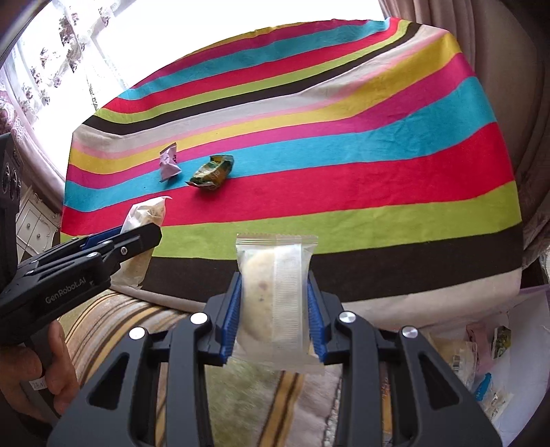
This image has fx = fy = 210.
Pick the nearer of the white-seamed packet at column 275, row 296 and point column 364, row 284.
The white-seamed packet at column 275, row 296.

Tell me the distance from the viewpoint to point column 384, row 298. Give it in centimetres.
Approximately 13.7 centimetres.

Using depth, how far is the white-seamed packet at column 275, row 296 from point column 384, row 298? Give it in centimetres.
Approximately 9.1 centimetres.

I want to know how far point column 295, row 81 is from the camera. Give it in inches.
Approximately 14.7 inches.

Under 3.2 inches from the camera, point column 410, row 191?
No.

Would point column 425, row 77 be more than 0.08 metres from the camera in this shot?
Yes.

